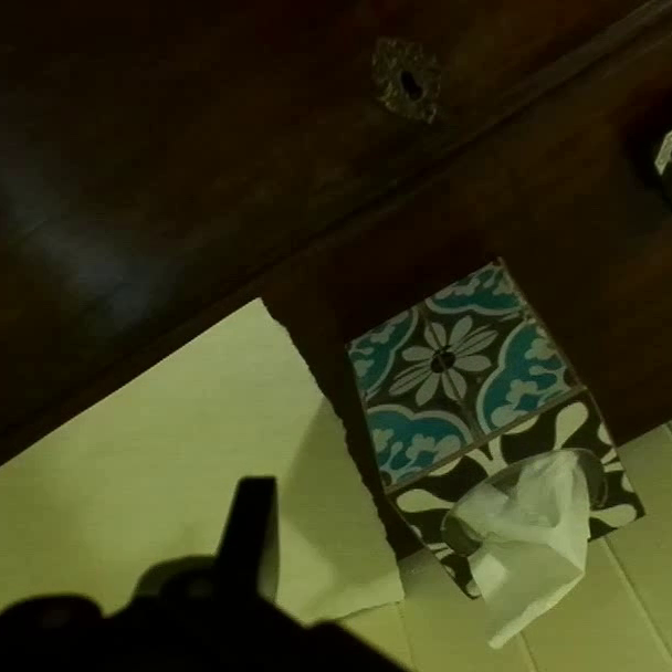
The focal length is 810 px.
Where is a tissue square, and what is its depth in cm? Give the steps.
Pixel: (479, 401)
Endpoints: (383, 481), (581, 382)
Apparent size = sqrt((581 - 383)^2 + (481 - 382)^2) = 221 px
Physical size: about 10.7 cm
Depth = focal length * physical size / apparent size = 810 * 10.7 / 221 = 39.2 cm
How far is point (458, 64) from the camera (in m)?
0.43
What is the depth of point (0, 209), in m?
0.50
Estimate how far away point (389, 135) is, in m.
0.45
